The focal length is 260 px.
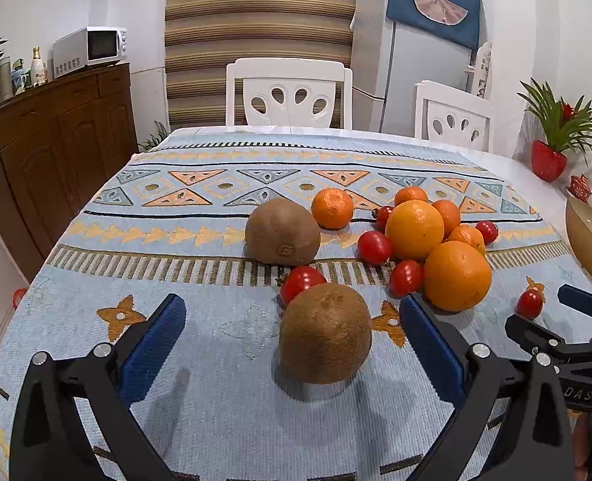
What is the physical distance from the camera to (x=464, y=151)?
1.932 ft

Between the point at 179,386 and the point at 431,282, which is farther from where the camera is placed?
the point at 431,282

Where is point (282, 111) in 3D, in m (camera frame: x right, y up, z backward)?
(-0.038, 0.362, -0.671)

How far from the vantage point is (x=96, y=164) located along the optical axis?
108.8 cm

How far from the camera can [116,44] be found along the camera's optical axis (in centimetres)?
96.3

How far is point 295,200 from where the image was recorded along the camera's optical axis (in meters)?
0.293

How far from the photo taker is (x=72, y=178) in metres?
0.892

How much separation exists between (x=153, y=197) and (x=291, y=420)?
274mm

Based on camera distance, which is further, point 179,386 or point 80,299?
point 80,299

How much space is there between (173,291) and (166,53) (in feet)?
6.194

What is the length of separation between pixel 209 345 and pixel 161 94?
1929mm

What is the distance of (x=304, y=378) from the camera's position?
0.405 feet

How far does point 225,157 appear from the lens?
1.206 ft

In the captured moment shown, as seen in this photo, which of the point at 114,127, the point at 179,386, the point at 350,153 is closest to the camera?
the point at 179,386

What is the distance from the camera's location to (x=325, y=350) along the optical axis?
4.44 inches

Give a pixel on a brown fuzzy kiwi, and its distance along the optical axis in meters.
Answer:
(326, 334), 0.112 meters

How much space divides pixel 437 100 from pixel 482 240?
662 millimetres

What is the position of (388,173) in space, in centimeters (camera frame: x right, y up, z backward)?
(13.8, 9.9, -36.5)
